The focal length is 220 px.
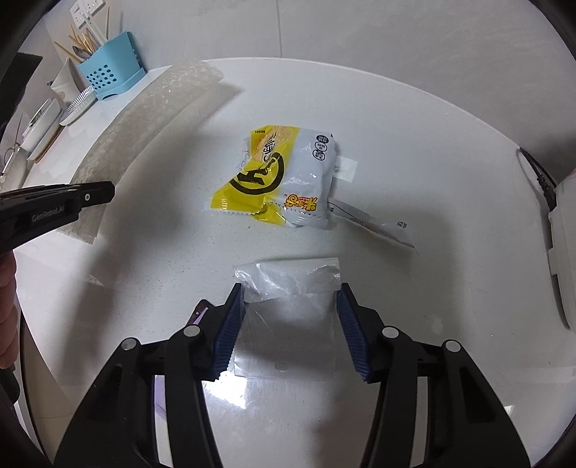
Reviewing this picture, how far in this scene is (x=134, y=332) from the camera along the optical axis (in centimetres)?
13.0

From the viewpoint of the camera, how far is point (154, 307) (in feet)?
0.45

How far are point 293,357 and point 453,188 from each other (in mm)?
195

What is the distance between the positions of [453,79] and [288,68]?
9.14 inches

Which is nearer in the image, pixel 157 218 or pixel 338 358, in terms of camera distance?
pixel 338 358

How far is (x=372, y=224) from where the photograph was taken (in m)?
0.15

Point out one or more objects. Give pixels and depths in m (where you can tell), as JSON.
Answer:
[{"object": "small torn strip", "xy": [381, 226], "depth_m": 0.149}, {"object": "yellow snack wrapper", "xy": [277, 180], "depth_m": 0.144}, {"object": "clear plastic bag", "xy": [288, 288]}]

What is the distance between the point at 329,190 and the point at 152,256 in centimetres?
14.7

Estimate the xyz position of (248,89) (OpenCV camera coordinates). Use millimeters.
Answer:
(-55, -180, 229)

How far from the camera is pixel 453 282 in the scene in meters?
0.14

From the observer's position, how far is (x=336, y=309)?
117mm

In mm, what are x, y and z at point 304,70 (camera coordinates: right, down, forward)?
(15, -224, 243)

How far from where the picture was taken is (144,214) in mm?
168

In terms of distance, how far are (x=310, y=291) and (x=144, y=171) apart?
0.669 feet

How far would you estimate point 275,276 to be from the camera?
12.1 centimetres

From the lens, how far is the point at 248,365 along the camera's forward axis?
11.2cm

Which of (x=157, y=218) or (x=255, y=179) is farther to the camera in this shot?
(x=157, y=218)

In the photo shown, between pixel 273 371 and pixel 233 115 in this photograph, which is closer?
pixel 273 371
